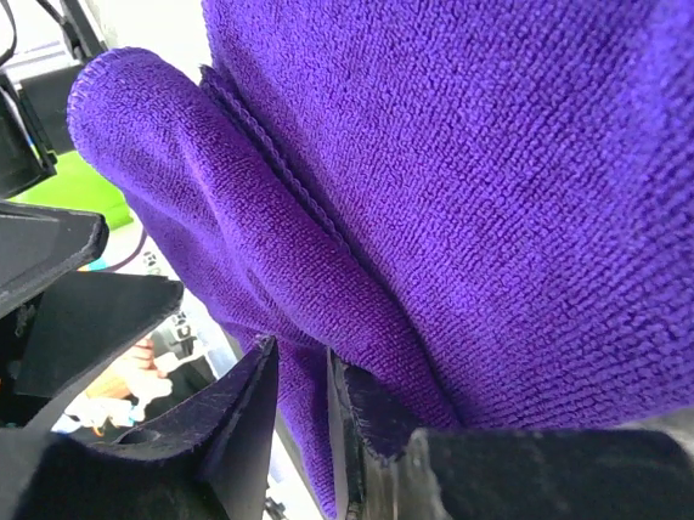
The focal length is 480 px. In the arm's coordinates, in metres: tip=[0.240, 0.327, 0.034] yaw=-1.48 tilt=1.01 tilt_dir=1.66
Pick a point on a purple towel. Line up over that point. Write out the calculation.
Purple towel: at (444, 193)
Spot straight below the gripper: (302, 348)
Gap right in the picture ≈ 0.027 m
Gap up in the picture ≈ 0.071 m
Picture right, in the arm's axes = (cos(yaw), sin(yaw)) = (cos(-1.48), sin(-1.48)) = (0.091, -0.996)
Picture up, in the arm's axes = (-sin(yaw), cos(yaw)) = (0.996, 0.091)
Move = gap right * picture right + gap up * picture up = 0.027 * (0.091, -0.996) + 0.071 * (0.996, 0.091) = (0.073, -0.020) m
New position = tip + move = (0.240, 0.327) + (0.073, -0.020) = (0.313, 0.307) m
Distance to move = sqrt(0.073^2 + (-0.020)^2) = 0.076 m
Lined up before moving (within 0.02 m)? 0.076 >= 0.02, so no
